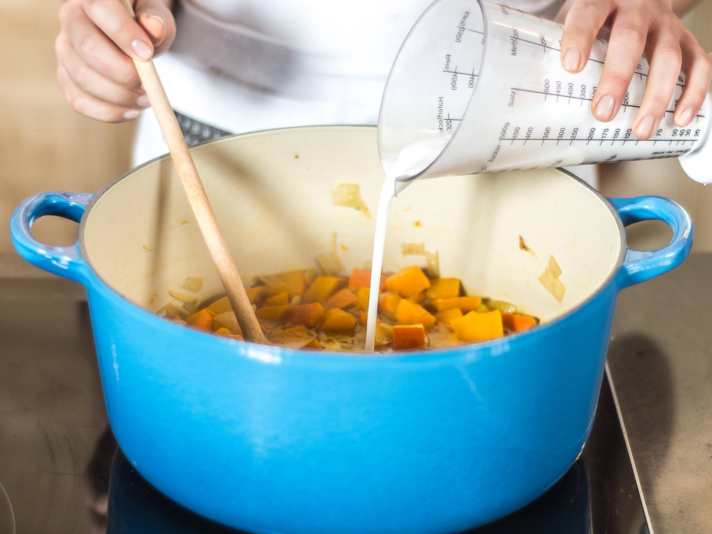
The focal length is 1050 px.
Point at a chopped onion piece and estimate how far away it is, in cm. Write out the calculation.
Pixel: (330, 260)
Edges: (330, 275), (332, 232)
Apparent span = √((332 − 330)² + (275 − 232)²) = 43 px
Actual span ≈ 2.4 cm
Depth = focal length × actual span ÷ apparent span = 1050 × 2.4 ÷ 43 = 58.6 cm
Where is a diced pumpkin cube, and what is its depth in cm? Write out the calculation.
Pixel: (458, 303)
Edges: (433, 304), (481, 302)
Apparent span = √((481 − 433)² + (304 − 302)²) = 48 px
Actual span ≈ 2.5 cm
Depth = focal length × actual span ÷ apparent span = 1050 × 2.5 ÷ 48 = 54.7 cm
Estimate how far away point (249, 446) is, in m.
0.38
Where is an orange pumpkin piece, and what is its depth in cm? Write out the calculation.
Pixel: (478, 326)
Edges: (452, 328), (501, 324)
Apparent span = √((501 − 452)² + (328 − 324)²) = 49 px
Actual span ≈ 2.4 cm
Depth = focal length × actual span ÷ apparent span = 1050 × 2.4 ÷ 49 = 51.4 cm
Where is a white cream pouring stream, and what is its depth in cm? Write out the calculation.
Pixel: (391, 189)
Edges: (366, 349), (419, 140)
Apparent span = √((419 − 366)² + (349 − 140)²) = 216 px
Actual span ≈ 10.0 cm
Depth = focal length × actual span ÷ apparent span = 1050 × 10.0 ÷ 216 = 48.6 cm
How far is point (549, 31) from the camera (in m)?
0.43
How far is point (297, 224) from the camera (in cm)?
56.2
